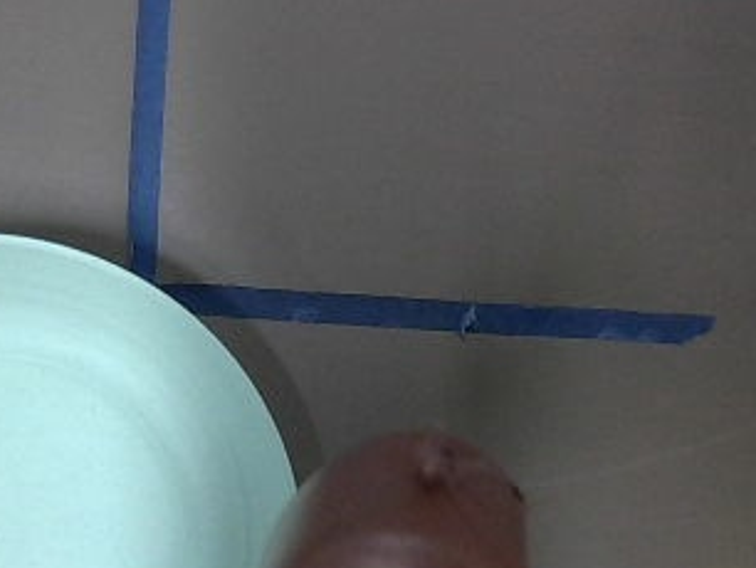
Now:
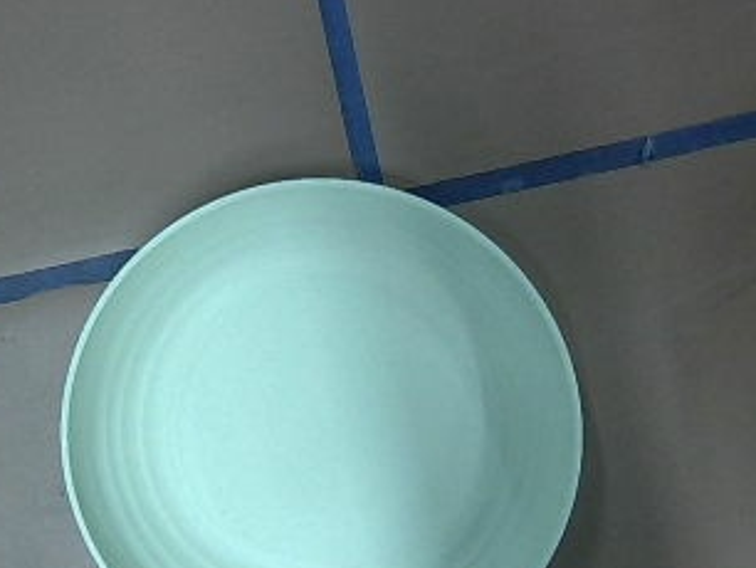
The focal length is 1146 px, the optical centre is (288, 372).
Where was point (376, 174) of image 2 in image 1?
[150, 254]
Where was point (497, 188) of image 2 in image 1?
[287, 313]
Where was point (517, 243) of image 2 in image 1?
[293, 382]
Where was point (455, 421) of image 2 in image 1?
[166, 567]
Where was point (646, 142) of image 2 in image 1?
[468, 308]
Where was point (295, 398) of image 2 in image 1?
out of view
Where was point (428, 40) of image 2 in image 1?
[252, 118]
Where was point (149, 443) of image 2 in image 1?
out of view
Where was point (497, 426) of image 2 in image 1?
out of view
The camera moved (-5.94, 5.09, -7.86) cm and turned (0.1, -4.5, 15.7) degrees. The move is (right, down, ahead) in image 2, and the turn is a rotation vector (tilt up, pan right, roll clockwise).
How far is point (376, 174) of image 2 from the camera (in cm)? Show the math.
Same point in image 1: (150, 254)
Lens distortion: small
Corrected for the turn = (150, 254) rotated by (-0.1, 4.5, -15.7) degrees = (213, 286)
Shift in x = 213 - 376 = -163 px
Pixels from centre = 213 - 288 = -75 px
Depth = (focal length × move right - pixels from centre × move ahead) / shift = (1146 × (-5.94) - (-75) × (-7.86)) / (-163) = (-6807.24 - 589.5) / (-163) = -7396.74 / (-163) = 45.4 cm
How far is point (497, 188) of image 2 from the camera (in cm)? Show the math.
Same point in image 1: (287, 313)
Lens distortion: small
Corrected for the turn = (287, 313) rotated by (-0.1, 4.5, -15.7) degrees = (360, 305)
Shift in x = 360 - 497 = -137 px
Pixels from centre = 360 - 288 = 72 px
Depth = (focal length × move right - pixels from centre × move ahead) / shift = (1146 × (-5.94) - 72 × (-7.86)) / (-137) = (-6807.24 - (-565.92)) / (-137) = -6241.32 / (-137) = 45.6 cm
